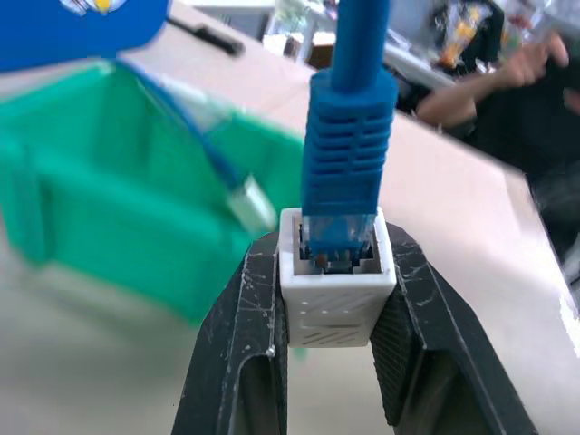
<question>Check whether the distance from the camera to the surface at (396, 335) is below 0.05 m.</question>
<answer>no</answer>
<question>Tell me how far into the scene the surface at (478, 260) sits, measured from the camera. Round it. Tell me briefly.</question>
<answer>0.35 m from the camera.</answer>
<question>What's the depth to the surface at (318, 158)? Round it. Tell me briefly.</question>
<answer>About 0.06 m.</answer>
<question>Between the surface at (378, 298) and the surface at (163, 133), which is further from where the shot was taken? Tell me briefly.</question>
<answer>It would be the surface at (163, 133).</answer>
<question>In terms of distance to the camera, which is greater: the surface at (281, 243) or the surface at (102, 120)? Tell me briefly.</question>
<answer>The surface at (102, 120) is deeper.</answer>
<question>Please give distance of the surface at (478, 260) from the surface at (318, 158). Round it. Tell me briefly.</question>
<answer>About 0.35 m apart.</answer>
